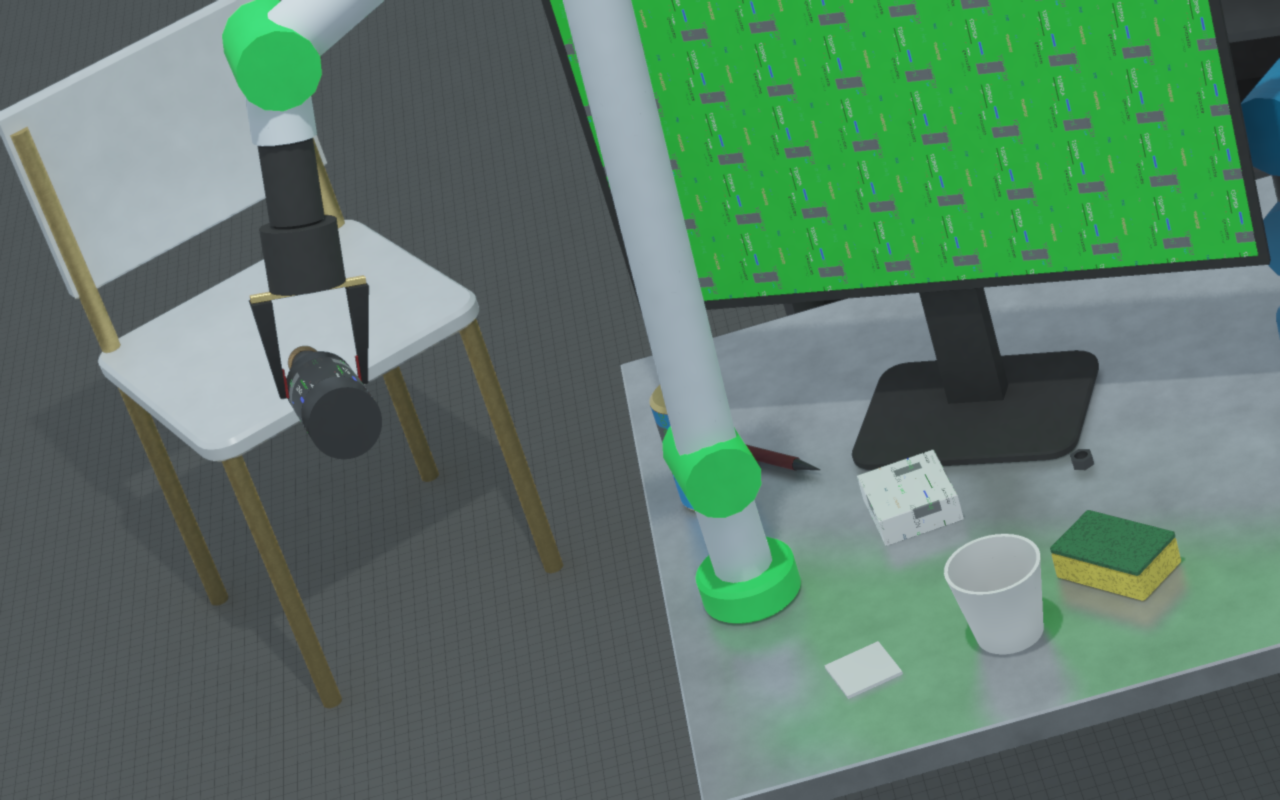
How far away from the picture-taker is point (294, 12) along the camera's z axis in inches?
98.55

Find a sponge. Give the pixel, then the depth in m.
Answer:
[1115, 554], 2.677 m

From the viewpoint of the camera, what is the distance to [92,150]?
4314 millimetres

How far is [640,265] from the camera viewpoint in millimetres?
2626

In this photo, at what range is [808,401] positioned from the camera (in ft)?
10.092

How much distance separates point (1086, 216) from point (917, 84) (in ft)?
0.645

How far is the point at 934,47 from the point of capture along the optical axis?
2.750 meters

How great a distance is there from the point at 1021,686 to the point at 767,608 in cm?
27.3

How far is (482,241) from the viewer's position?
5.394 meters

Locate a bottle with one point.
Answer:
(332,403)

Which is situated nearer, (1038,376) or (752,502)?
(752,502)

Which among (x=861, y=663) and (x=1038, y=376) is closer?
(x=861, y=663)

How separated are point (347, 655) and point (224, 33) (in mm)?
2014

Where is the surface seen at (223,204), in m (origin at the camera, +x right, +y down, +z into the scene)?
(-0.596, -0.280, 4.450)

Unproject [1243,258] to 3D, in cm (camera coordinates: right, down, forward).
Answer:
(54.1, -12.7, 278.9)

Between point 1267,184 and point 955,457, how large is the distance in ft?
1.705

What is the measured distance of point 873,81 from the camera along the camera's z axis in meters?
2.788

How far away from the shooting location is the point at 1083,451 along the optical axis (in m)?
2.860

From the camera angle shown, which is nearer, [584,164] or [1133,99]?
[1133,99]
